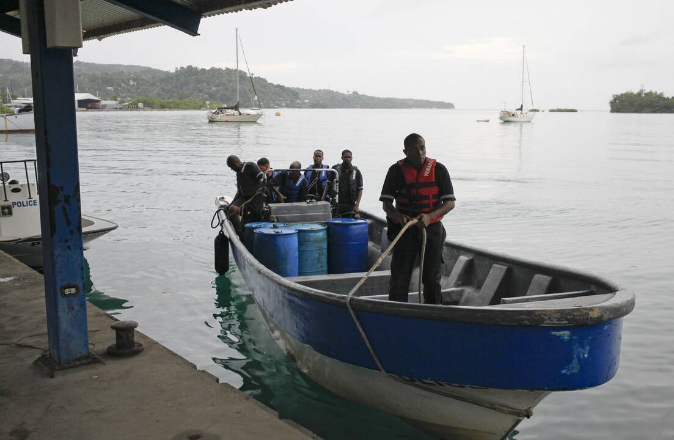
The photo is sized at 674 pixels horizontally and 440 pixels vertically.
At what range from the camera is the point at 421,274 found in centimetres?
549

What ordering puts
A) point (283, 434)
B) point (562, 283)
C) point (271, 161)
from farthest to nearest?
point (271, 161), point (562, 283), point (283, 434)

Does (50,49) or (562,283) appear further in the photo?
(562,283)

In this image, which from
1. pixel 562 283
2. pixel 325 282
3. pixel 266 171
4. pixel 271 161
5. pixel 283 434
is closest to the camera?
pixel 283 434

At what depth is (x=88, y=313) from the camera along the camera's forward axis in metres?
6.36

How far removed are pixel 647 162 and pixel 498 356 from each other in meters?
36.8

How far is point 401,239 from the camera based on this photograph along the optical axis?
5809 mm

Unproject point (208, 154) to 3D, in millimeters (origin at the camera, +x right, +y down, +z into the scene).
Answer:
(-8705, -4456, 41812)

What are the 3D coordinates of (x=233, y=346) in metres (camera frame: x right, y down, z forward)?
(-1.38, 1.70, 8.25)

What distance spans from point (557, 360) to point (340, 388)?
2320 mm

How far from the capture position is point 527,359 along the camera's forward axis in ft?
14.6

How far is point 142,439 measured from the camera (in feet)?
12.3

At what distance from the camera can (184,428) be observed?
3.89 m

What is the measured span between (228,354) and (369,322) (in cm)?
346

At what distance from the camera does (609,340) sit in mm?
4500

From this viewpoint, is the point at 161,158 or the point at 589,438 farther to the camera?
the point at 161,158

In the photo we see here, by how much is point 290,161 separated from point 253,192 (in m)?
28.5

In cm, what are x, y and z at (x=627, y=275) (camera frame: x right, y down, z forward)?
(573, 109, 1216)

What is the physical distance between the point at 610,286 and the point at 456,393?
1581mm

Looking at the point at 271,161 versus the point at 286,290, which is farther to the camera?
the point at 271,161

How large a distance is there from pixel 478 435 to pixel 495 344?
114 centimetres

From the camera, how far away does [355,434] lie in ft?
19.2

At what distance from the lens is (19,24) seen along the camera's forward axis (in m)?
7.66
